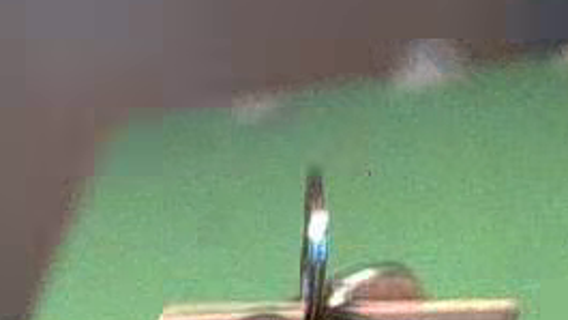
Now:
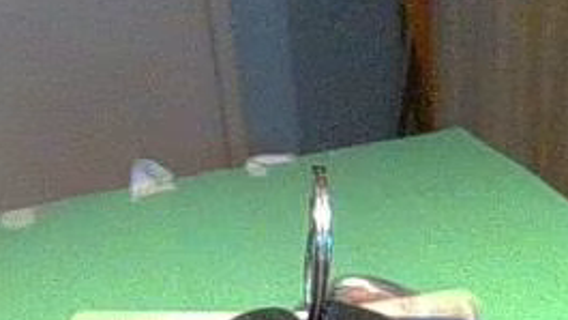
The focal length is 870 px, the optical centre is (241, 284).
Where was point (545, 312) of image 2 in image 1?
out of view
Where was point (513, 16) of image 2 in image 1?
out of view
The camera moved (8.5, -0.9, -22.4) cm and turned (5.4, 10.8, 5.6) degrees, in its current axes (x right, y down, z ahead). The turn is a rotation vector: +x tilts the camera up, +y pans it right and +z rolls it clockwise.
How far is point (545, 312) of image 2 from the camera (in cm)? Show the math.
Same point in image 1: out of view, so can't triangulate
Depth by eye ≈ 61.9 cm
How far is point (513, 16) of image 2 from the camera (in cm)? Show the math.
Same point in image 1: out of view, so can't triangulate
Depth by eye ≈ 107.1 cm
